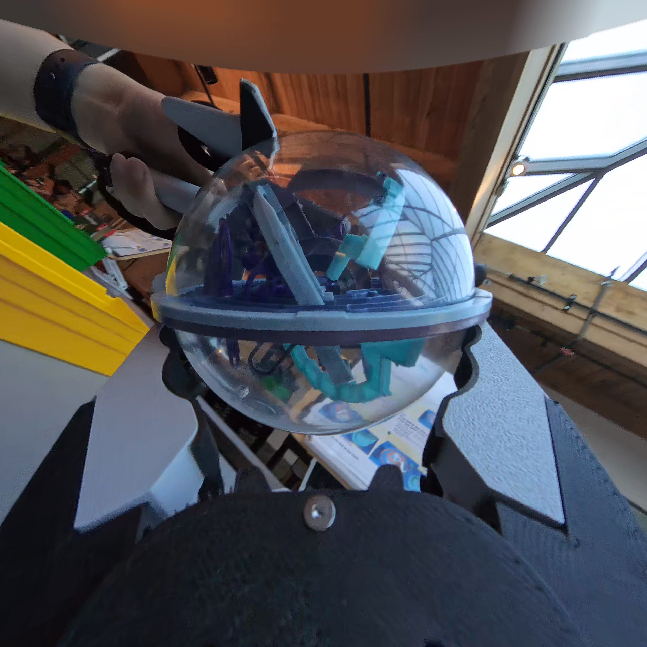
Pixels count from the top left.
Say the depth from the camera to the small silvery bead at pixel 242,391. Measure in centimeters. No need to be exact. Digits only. 11
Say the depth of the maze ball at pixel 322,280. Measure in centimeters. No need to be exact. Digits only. 10
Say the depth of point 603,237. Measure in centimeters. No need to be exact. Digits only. 305
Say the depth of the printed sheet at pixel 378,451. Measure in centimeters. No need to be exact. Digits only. 54
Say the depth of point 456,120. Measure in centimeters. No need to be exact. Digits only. 227
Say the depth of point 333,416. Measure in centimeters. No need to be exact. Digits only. 11
